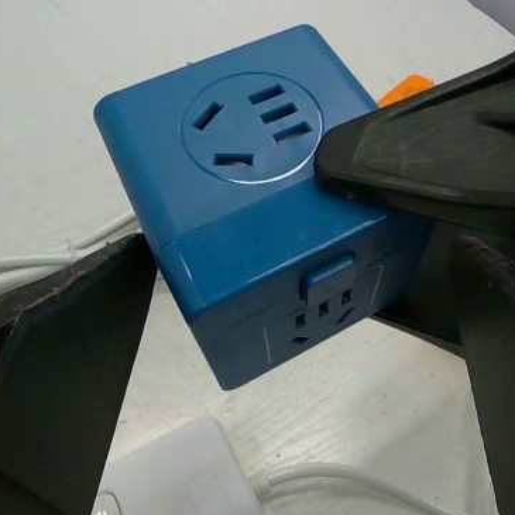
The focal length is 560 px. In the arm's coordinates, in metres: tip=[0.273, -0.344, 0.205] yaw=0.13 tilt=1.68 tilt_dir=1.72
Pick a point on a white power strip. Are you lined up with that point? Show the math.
White power strip: pixel (184, 476)
Where the gripper would land if lowered vertically: (299, 248)
Gap right in the picture ≈ -0.020 m
Gap up in the picture ≈ -0.009 m
Picture right, in the arm's axes = (cos(yaw), sin(yaw)) = (cos(0.13), sin(0.13)) = (0.992, 0.130)
Picture up, in the arm's axes = (-sin(yaw), cos(yaw)) = (-0.130, 0.992)
Move = gap right × picture right + gap up × picture up = -0.020 × (0.992, 0.130) + (-0.009) × (-0.130, 0.992) = (-0.019, -0.012) m
New position = tip + move = (0.273, -0.344) + (-0.019, -0.012) = (0.254, -0.356) m
Distance to move = √((-0.019)² + (-0.012)²) = 0.022 m
Lined up (within 0.02 m)? 0.022 ≥ 0.02, so no
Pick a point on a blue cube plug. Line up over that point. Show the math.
Blue cube plug: pixel (271, 264)
Where the gripper would land if lowered vertically: (299, 248)
Gap right in the picture ≈ -0.011 m
Gap up in the picture ≈ -0.031 m
Picture right, in the arm's axes = (cos(yaw), sin(yaw)) = (cos(0.13), sin(0.13)) = (0.992, 0.130)
Picture up, in the arm's axes = (-sin(yaw), cos(yaw)) = (-0.130, 0.992)
Move = gap right × picture right + gap up × picture up = -0.011 × (0.992, 0.130) + (-0.031) × (-0.130, 0.992) = (-0.007, -0.032) m
New position = tip + move = (0.273, -0.344) + (-0.007, -0.032) = (0.266, -0.376) m
Distance to move = √((-0.007)² + (-0.032)²) = 0.033 m
Already lined up (within 0.02 m)? 0.033 ≥ 0.02, so no
